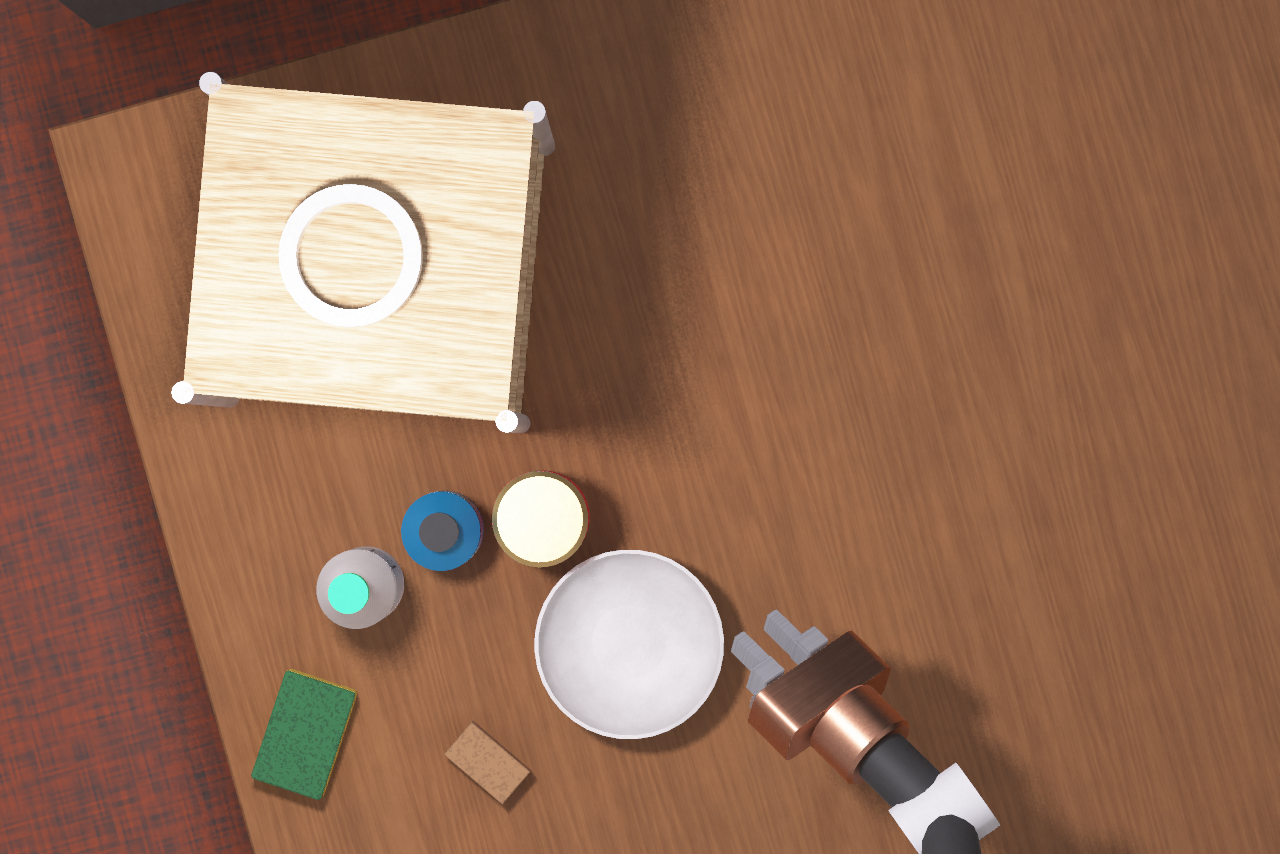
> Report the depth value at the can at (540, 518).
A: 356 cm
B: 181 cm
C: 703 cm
A: 356 cm
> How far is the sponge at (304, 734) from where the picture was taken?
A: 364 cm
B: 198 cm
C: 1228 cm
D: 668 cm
A: 364 cm
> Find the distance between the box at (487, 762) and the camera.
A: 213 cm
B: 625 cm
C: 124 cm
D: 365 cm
D: 365 cm
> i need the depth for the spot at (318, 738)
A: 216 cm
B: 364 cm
B: 364 cm
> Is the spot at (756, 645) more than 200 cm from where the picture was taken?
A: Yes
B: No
A: Yes
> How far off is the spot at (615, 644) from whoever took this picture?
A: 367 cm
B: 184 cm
A: 367 cm
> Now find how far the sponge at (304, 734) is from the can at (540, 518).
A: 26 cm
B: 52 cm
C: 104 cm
A: 26 cm
